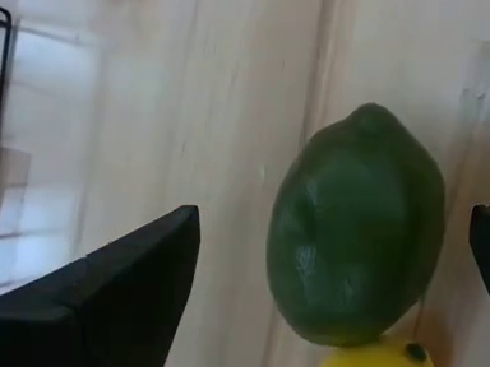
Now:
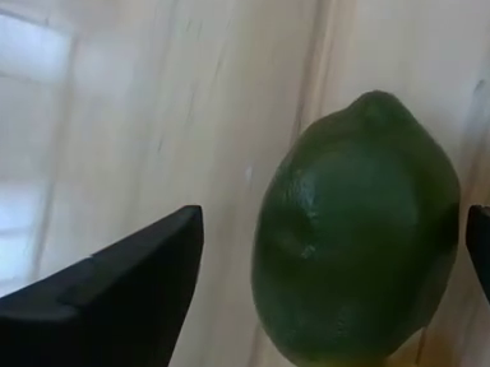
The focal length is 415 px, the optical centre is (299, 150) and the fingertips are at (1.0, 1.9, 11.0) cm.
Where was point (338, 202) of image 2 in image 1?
[338, 202]
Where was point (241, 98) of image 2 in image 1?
[254, 107]
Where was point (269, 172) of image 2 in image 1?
[281, 173]
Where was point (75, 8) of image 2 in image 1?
[103, 28]
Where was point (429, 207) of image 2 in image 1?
[417, 206]
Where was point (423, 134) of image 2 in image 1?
[411, 141]
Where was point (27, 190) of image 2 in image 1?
[64, 193]
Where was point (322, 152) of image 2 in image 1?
[324, 159]
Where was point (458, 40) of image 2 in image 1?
[446, 51]
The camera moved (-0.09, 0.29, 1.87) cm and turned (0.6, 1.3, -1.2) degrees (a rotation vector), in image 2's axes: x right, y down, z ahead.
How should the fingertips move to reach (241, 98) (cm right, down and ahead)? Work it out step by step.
Match in image 1: (254, 107)
Lens distortion: small
Corrected for the turn = (254, 107) rotated by (-0.6, -1.3, 1.2) degrees = (245, 110)
Disparity in y = 110 − 98 = 12 px
Pixels from centre = 110 − 150 = -40 px
Depth = (focal length × move down − pixels from centre × move ahead) ÷ disparity = (415 × 0.29 − (-40) × 1.87) ÷ 12 = (120.35 − (-74.8)) ÷ 12 = 195.15 ÷ 12 = 16.3 cm
Right of the camera = (x − centre x) × depth ÷ focal length = (241 − 299) × 16.3 ÷ 415 = -2.3 cm
Down from the camera = (y − centre y) × depth ÷ focal length = (98 − 150) × 16.3 ÷ 415 = -2.0 cm
From the fingertips = (right, down, depth) − fingertips = (-2.3, -2.0, 16.3) − (1.0, 1.9, 11.0) = (-3.3, -3.9, 5.3) cm
Is that point where the fingertips would close? no
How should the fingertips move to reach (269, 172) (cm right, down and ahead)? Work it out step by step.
Match in image 1: (281, 173)
Lens distortion: small
Corrected for the turn = (281, 173) rotated by (-0.6, -1.3, 1.2) degrees = (271, 177)
Disparity in y = 177 − 172 = 5 px, too small to triangulate
Depth ≈ 15.0 cm
Right of the camera = (x − centre x) × depth ÷ focal length = (269 − 299) × 15.0 ÷ 415 = -1.1 cm
Down from the camera = (y − centre y) × depth ÷ focal length = (172 − 150) × 15.0 ÷ 415 = 0.8 cm
From the fingertips = (right, down, depth) − fingertips = (-1.1, 0.8, 15.0) − (1.0, 1.9, 11.0) = (-2.1, -1.1, 4.0) cm
Is that point where the fingertips would close? no
